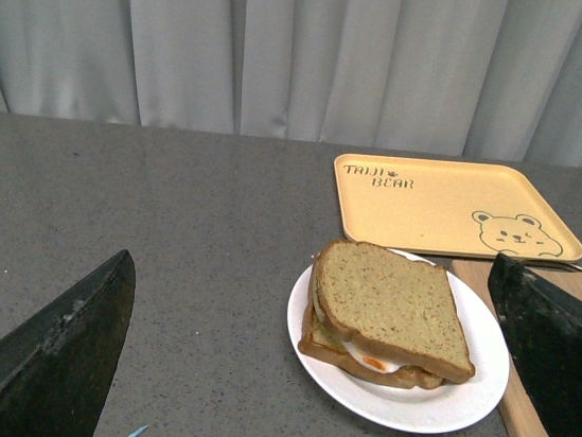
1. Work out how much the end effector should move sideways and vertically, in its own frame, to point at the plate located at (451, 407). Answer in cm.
The sideways and vertical offset from the gripper's axis to the plate located at (451, 407) is 13.6 cm right and 25.6 cm down.
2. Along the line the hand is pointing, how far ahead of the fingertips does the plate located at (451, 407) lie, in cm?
The approach depth from the fingertips to the plate located at (451, 407) is about 12.6 cm.
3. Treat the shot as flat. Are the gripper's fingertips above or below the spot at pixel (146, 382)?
In the shot, the gripper's fingertips are above the spot at pixel (146, 382).
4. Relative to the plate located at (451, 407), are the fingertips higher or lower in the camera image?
The fingertips are higher in the camera image.
